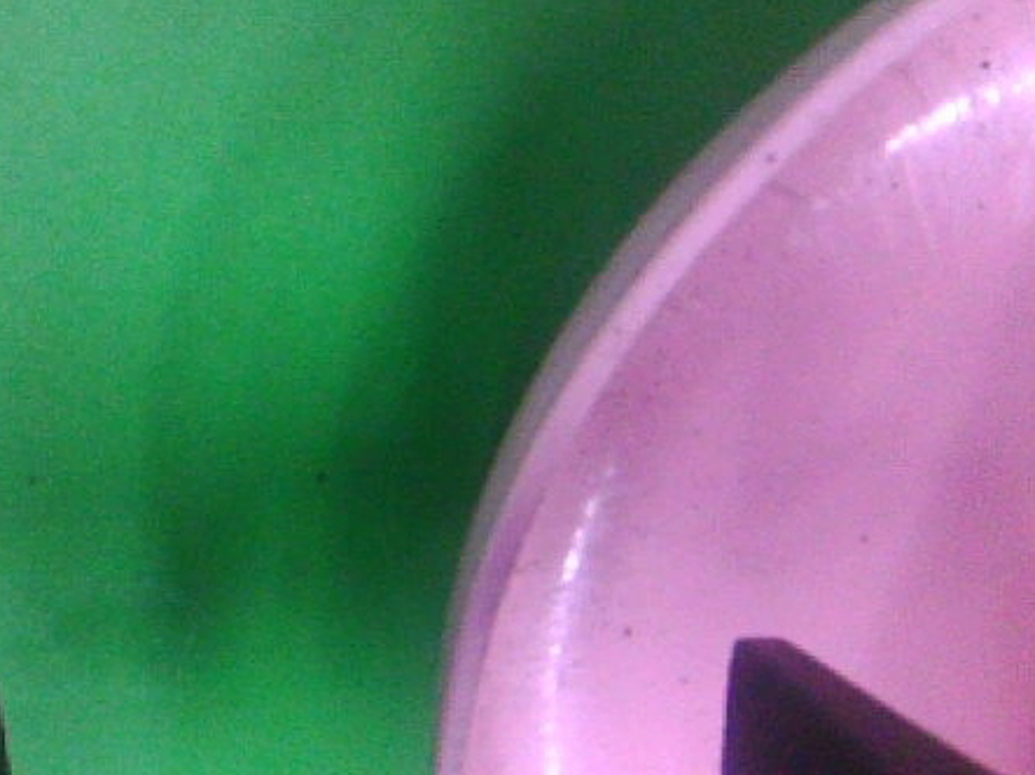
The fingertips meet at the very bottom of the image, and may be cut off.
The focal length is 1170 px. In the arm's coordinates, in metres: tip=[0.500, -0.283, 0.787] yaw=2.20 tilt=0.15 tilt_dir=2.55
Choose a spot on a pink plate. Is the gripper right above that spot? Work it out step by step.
Pink plate: pixel (807, 423)
Spot straight below the gripper: (316, 626)
Offset right in the picture: about 0.058 m
Offset up in the picture: about 0.026 m
Picture right, in the arm's axes = (cos(yaw), sin(yaw)) = (cos(2.20), sin(2.20)) = (-0.589, 0.808)
Picture up, in the arm's axes = (-sin(yaw), cos(yaw)) = (-0.808, -0.589)
Move = offset right * picture right + offset up * picture up = 0.058 * (-0.589, 0.808) + 0.026 * (-0.808, -0.589) = (-0.055, 0.032) m
New position = tip + move = (0.500, -0.283) + (-0.055, 0.032) = (0.445, -0.251) m
Length of the move = sqrt((-0.055)^2 + 0.032^2) = 0.064 m
Lined up (within 0.02 m)? 0.064 >= 0.02, so no
